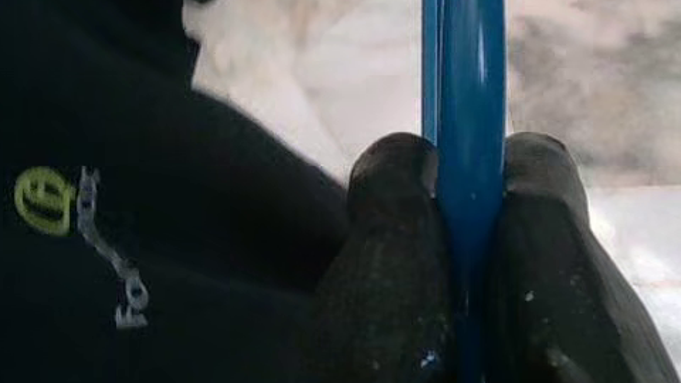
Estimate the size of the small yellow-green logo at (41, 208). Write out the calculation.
Real span ≈ 2.4 cm
Opposite edges: (38, 231), (48, 168)
Span in the image = sqrt((48 - 38)^2 + (231 - 168)^2) = 64 px
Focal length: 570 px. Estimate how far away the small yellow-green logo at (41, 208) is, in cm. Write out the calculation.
Depth = focal length * real span / span in the image = 570 * 2.4 / 64 = 21.4 cm
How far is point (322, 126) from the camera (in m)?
0.865
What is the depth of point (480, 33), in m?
0.076
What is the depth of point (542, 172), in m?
0.085
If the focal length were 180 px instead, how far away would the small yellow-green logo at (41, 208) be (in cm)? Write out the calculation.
Depth = focal length * real span / span in the image = 180 * 2.4 / 64 = 6.8 cm
